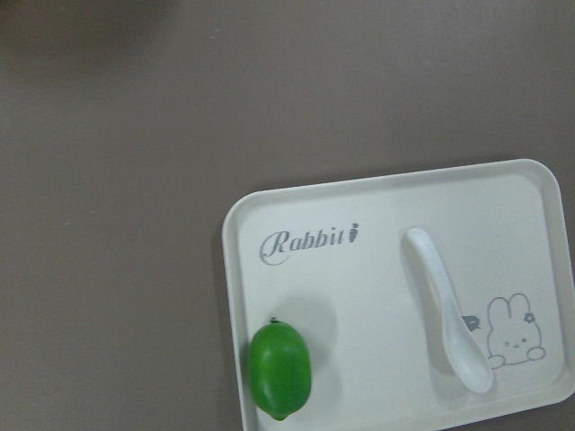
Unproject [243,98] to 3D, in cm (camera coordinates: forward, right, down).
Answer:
(35.7, -3.8, -10.2)

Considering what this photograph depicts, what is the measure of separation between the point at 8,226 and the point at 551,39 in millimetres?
509

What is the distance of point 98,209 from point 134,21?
0.16 m

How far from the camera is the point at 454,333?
366 millimetres

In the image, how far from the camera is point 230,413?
341 millimetres

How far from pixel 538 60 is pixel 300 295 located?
0.32m

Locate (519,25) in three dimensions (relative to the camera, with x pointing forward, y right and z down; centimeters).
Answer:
(39.5, 22.0, -18.3)

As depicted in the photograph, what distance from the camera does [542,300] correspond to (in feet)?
1.24

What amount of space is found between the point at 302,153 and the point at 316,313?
138 mm

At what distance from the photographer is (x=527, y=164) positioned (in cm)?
38.1

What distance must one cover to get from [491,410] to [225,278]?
26.1 centimetres

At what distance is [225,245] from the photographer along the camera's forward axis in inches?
13.23

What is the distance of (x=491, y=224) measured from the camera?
0.38m

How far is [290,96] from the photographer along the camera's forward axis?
362mm

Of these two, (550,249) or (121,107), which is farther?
(550,249)

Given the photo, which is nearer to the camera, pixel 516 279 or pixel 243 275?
pixel 243 275

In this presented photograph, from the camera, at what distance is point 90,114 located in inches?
13.36

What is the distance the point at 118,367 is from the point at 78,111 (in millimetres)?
208

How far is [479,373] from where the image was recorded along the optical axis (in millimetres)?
355

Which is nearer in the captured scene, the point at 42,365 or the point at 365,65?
the point at 42,365

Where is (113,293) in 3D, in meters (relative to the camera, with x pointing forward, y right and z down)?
(0.334, -0.139, 0.060)
